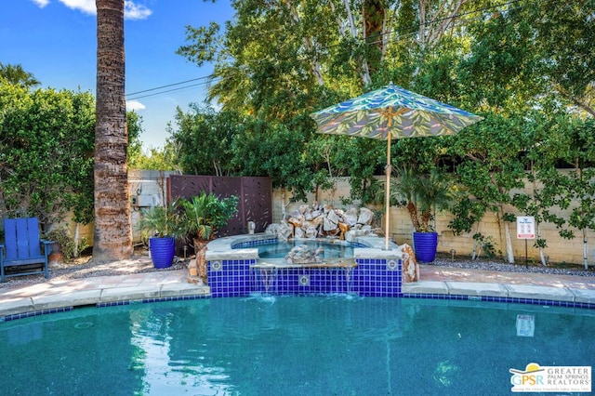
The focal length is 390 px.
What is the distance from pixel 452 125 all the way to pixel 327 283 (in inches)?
123

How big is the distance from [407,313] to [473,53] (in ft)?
18.5

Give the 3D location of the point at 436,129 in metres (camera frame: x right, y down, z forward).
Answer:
(2.36, -1.16, 6.66)

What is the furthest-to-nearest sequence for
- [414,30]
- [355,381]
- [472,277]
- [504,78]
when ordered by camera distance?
[414,30]
[504,78]
[472,277]
[355,381]

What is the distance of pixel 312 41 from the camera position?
12398 millimetres

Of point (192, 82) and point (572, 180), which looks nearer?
point (572, 180)

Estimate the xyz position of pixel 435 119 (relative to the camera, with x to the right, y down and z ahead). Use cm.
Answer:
(216, -123, 613)

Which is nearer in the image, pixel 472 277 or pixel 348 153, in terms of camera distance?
pixel 472 277

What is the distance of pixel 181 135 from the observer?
42.0 ft

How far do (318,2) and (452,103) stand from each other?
629cm

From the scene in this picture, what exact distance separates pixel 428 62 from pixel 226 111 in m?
6.88

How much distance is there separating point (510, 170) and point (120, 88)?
759 cm

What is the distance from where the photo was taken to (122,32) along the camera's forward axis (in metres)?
7.79

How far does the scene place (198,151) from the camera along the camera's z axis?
40.7 ft

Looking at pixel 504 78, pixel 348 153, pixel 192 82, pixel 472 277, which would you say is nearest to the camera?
pixel 472 277

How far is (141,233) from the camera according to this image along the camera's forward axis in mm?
9258

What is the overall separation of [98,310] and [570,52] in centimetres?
1169

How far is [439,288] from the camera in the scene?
218 inches

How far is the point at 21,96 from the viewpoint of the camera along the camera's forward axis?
7.38 m

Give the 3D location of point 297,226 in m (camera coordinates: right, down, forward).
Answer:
(-0.01, 0.67, 9.27)

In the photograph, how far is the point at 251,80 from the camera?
1272cm

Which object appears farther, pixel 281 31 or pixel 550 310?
pixel 281 31

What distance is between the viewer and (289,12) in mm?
12078
